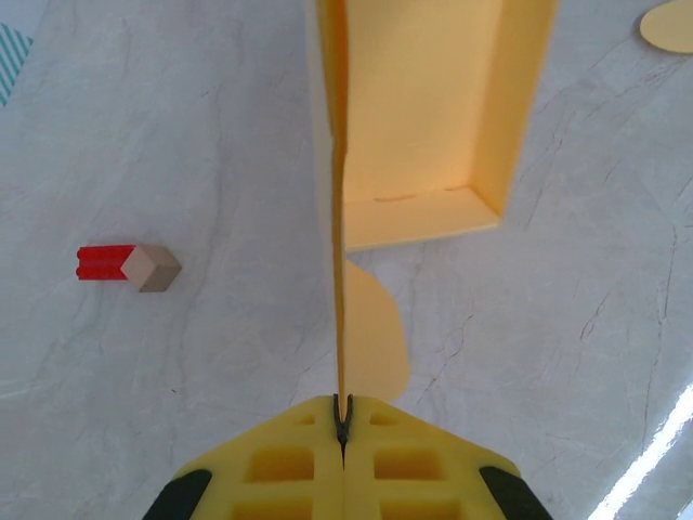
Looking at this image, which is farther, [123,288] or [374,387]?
[123,288]

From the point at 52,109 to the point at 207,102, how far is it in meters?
0.20

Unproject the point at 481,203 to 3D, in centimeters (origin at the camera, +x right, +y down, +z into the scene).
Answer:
(8.5, -3.5, 25.6)

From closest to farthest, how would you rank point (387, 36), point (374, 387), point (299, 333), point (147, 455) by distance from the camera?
point (387, 36), point (374, 387), point (299, 333), point (147, 455)

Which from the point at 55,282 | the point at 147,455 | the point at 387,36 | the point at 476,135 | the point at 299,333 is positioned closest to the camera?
the point at 387,36

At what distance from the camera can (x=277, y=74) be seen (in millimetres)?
353

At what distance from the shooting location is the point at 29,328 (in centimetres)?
44.4

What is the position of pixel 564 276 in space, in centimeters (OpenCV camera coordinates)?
(14.2, 1.0, 26.7)

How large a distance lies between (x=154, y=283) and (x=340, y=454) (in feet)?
1.10

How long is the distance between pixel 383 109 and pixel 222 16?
0.24 meters

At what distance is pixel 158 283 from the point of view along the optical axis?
0.37 metres

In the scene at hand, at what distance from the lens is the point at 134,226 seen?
0.40 metres

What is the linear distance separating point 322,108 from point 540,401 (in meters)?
0.26

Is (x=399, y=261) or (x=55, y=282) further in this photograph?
(x=55, y=282)

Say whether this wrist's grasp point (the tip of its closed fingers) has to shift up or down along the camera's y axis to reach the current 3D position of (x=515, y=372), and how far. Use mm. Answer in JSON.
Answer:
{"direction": "down", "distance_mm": 36}

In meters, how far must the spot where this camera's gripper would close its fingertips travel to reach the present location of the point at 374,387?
0.22

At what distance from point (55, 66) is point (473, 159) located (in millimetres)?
461

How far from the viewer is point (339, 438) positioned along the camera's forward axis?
0.233ft

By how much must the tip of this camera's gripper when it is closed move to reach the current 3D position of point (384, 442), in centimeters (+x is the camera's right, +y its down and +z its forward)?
(0.7, -0.5, -2.3)

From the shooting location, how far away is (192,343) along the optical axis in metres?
0.37

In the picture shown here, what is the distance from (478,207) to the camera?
255 millimetres

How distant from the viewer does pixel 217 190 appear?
36.8 cm

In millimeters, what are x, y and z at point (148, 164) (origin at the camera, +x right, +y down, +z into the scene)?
(-180, -92, 398)

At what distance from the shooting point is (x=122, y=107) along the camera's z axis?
1.361ft

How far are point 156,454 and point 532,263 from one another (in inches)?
13.73

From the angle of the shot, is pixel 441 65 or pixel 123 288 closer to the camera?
pixel 441 65

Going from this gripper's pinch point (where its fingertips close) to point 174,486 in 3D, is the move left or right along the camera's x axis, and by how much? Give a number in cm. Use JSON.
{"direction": "left", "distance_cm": 2.4}
